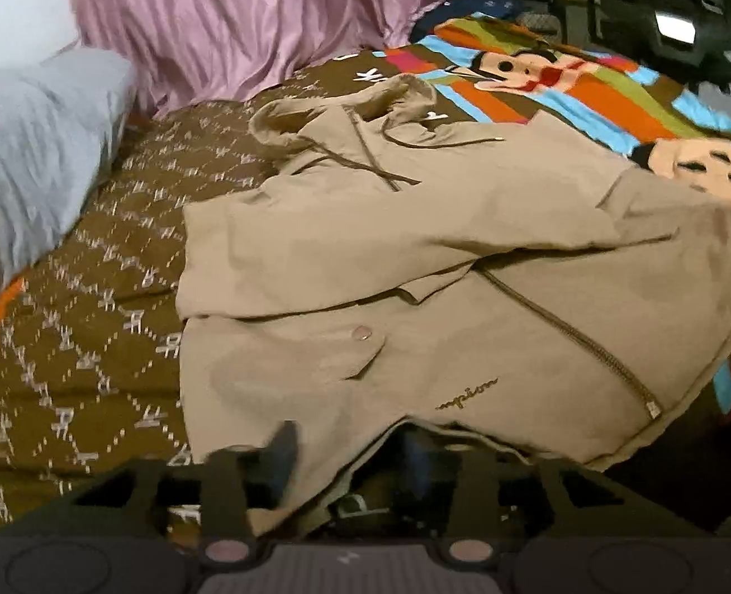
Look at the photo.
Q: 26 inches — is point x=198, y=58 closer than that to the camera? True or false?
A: False
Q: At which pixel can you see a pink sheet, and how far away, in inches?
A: x=245, y=21, 37 inches
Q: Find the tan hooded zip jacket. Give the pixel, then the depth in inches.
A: x=429, y=278, 13 inches
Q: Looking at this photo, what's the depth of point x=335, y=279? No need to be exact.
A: 14 inches
